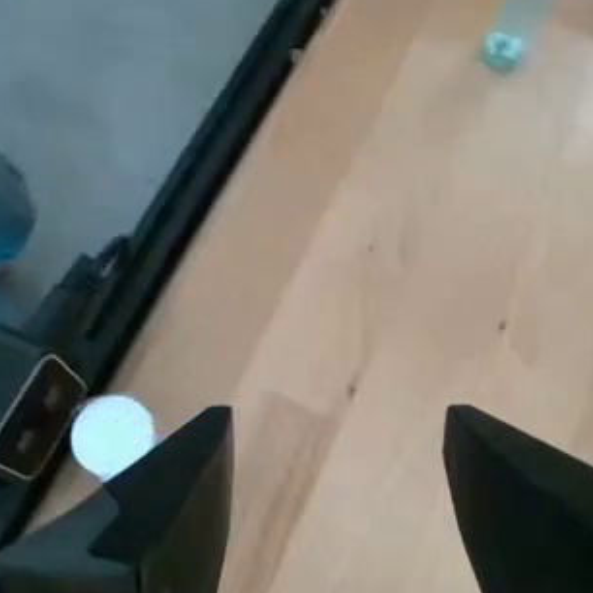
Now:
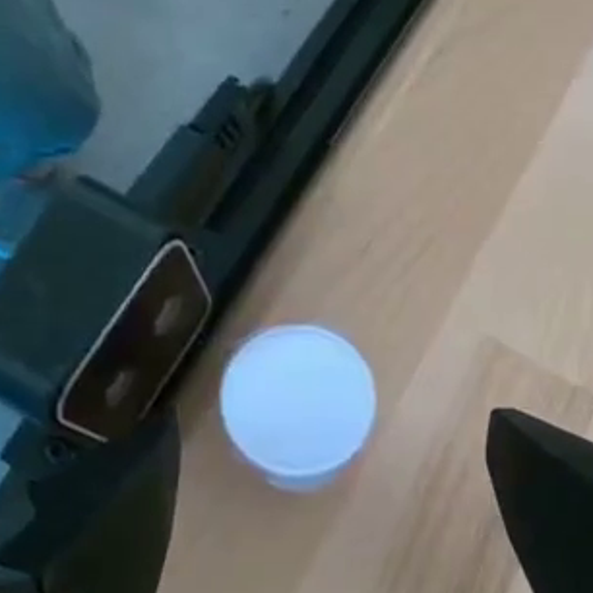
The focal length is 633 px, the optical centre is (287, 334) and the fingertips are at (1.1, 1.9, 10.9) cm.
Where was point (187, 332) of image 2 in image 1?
[67, 408]
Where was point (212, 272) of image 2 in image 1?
[87, 367]
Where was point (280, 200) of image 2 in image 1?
[134, 315]
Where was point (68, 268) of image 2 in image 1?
out of view
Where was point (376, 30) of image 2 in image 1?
[197, 190]
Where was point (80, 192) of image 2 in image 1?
out of view
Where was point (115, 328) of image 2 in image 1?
[19, 404]
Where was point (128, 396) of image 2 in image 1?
[32, 447]
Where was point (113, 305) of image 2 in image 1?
[16, 394]
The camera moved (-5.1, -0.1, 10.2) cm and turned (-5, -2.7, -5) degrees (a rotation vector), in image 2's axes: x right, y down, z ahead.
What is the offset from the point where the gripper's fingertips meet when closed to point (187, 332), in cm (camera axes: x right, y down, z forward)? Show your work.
In image 1: (67, 408)
Lens distortion: small
With the camera's turn undone = (67, 408) rotated by (5, 2.7, 5) degrees = (98, 334)
Disparity in x = 98 - 187 = -89 px
Pixels from centre = 98 - 287 = -189 px
Depth = (focal length × move right - pixels from centre × move ahead) / disparity = (633 × (-5.1) - (-189) × 10.2) / (-89) = (-3228.3 - (-1927.8)) / (-89) = -1300.5 / (-89) = 14.6 cm
Right of the camera = (x - centre x) × depth / focal length = (187 - 287) × 14.6 / 633 = -2.3 cm
Down from the camera = (y - centre y) × depth / focal length = (332 - 334) × 14.6 / 633 = 0.0 cm
From the fingertips = (right, down, depth) - fingertips = (-2.3, 0.0, 14.6) - (1.1, 1.9, 10.9) = (-3.4, -1.9, 3.7) cm
Would the fingertips close on that exact spot? no
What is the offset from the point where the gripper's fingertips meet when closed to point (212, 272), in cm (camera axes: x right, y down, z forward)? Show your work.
In image 1: (87, 367)
Lens distortion: small
With the camera's turn undone = (87, 367) rotated by (5, 2.7, 5) degrees = (120, 296)
Disparity in x = 120 - 212 = -92 px
Pixels from centre = 120 - 287 = -167 px
Depth = (focal length × move right - pixels from centre × move ahead) / disparity = (633 × (-5.1) - (-167) × 10.2) / (-92) = (-3228.3 - (-1703.4)) / (-92) = -1524.9 / (-92) = 16.6 cm
Right of the camera = (x - centre x) × depth / focal length = (212 - 287) × 16.6 / 633 = -2.0 cm
Down from the camera = (y - centre y) × depth / focal length = (272 - 334) × 16.6 / 633 = -1.6 cm
From the fingertips = (right, down, depth) - fingertips = (-2.0, -1.6, 16.6) - (1.1, 1.9, 10.9) = (-3.1, -3.5, 5.7) cm
Would the fingertips close on that exact spot? no
